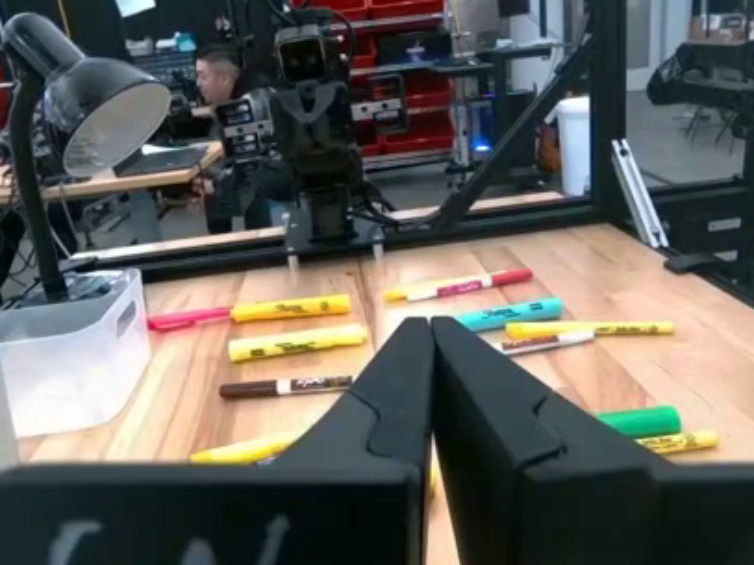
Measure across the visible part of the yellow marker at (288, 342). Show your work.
Actual size ~ 12.0 cm
Opposite edges: (230, 351), (366, 332)
Size in the image = sqrt((366 - 230)**2 + (351 - 332)**2) = 137 px
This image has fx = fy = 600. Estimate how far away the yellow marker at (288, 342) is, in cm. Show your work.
Distance from the camera = focal length * actual size / size in the image = 600 * 12.0 / 137 = 52.6 cm
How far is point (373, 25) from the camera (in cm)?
426.8
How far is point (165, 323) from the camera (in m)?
0.609
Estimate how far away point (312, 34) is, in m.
0.571
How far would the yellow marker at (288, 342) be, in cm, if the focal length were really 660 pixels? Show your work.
Distance from the camera = focal length * actual size / size in the image = 660 * 12.0 / 137 = 57.8 cm
